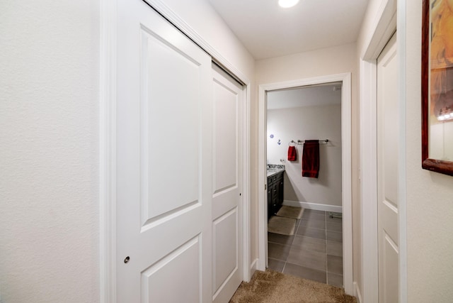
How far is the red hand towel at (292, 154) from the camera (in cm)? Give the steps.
Opposite edges: (292, 145), (292, 161)
Real span: about 37.9 cm
Apparent span = 161 - 145 = 16 px
Focal length: about 200 px
Distance = focal length * real span / apparent span = 200 * 37.9 / 16 = 473.8 cm
